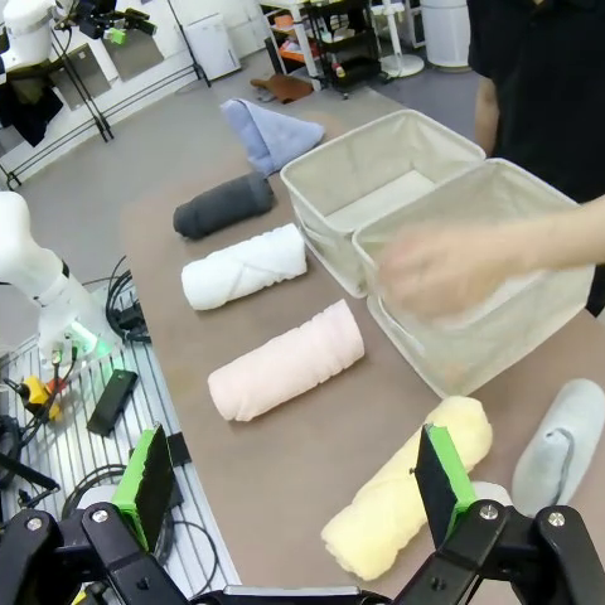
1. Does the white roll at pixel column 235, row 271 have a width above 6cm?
yes
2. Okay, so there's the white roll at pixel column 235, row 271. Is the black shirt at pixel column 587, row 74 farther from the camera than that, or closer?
closer
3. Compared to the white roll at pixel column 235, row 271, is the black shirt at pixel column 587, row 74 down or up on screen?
up
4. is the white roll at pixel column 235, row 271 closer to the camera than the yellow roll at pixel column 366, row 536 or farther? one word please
farther
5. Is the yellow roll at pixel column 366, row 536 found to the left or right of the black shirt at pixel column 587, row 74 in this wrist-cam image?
left
